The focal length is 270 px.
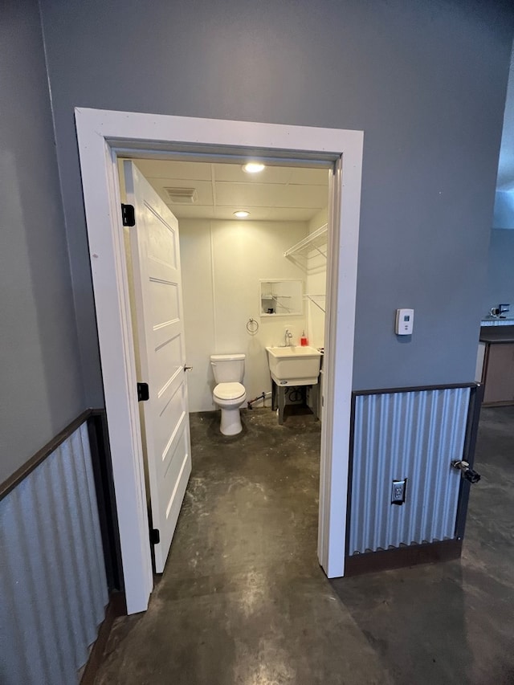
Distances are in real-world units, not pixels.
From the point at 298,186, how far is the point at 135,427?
6.92 ft

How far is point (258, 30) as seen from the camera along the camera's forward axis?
3.18 ft

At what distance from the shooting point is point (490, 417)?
3311 mm

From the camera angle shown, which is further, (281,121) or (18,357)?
(281,121)

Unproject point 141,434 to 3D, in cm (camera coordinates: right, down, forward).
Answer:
(-57, 46, 135)

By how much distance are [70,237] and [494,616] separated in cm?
239

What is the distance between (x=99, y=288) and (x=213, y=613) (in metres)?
1.51

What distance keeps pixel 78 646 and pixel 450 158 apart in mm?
2362

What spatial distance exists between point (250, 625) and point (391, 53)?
7.95 ft

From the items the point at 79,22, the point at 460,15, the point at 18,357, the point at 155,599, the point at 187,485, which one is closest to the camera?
the point at 18,357

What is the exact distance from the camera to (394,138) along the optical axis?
111 cm

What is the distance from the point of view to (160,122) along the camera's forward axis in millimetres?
959

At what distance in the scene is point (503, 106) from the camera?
3.79 ft

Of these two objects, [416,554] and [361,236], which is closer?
[361,236]

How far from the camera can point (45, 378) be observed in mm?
847

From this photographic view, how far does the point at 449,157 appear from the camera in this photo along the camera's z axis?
1166 millimetres

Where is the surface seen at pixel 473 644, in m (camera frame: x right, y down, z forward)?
(0.89, 1.25, 1.13)

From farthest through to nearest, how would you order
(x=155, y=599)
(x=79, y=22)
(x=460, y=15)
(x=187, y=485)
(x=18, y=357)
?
(x=187, y=485) → (x=155, y=599) → (x=460, y=15) → (x=79, y=22) → (x=18, y=357)

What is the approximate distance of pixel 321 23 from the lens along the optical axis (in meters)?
1.00

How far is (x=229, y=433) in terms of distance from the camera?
2.86 m

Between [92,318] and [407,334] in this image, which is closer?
[92,318]

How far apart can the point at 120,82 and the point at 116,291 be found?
705 mm

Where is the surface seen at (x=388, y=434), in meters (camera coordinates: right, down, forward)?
(0.64, 0.45, 1.34)
